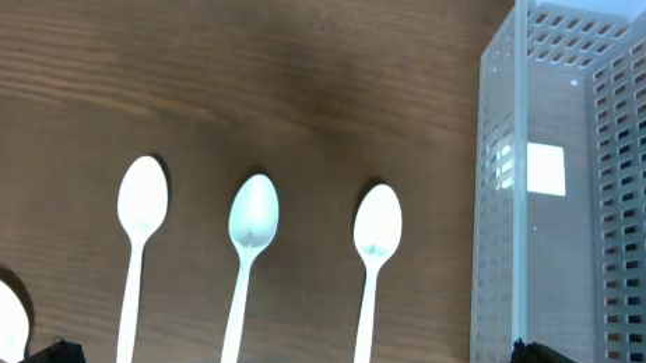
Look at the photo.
How far off is the surface at (499, 358) from whoever took this picture? -> 0.299m.
The surface at (147, 226) is how far from the camera? -> 0.337m.
Quick sanity check: the surface at (220, 168) more than 0.7m out from the camera? -> No.
Any idea how far the surface at (499, 358) is from the surface at (382, 326)? -> 0.086m.
i need the depth for the surface at (490, 292) -> 0.330m.
How far is the surface at (585, 295) from where the picture was taken? -> 0.375m.
What depth does the camera see the surface at (436, 226) at? -> 0.377m.
